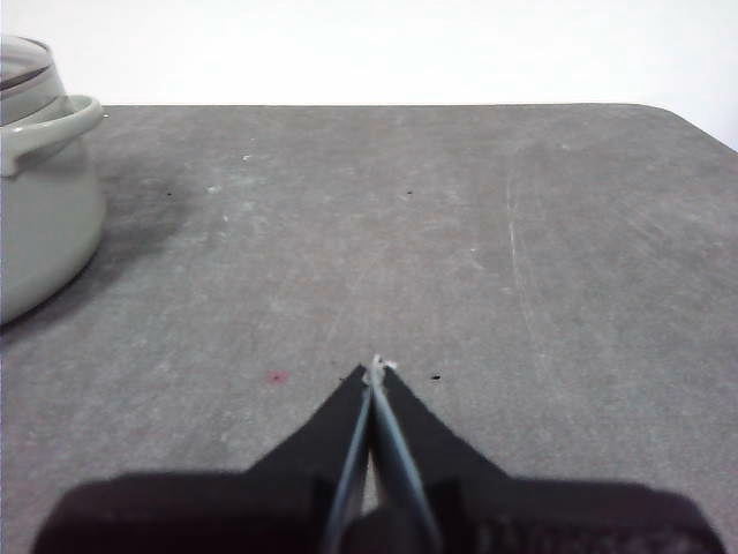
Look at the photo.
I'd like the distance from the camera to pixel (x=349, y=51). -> 68.1 cm
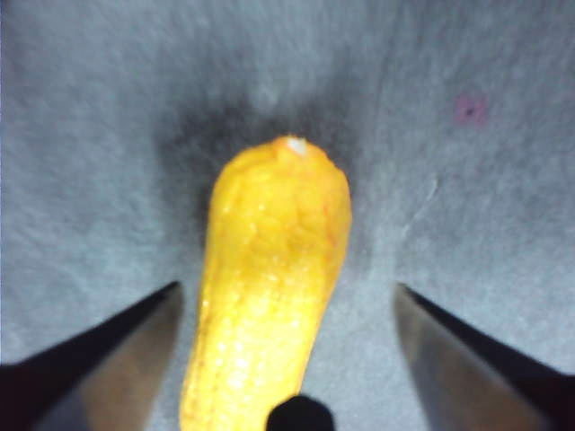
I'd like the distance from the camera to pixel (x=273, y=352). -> 11.7 cm
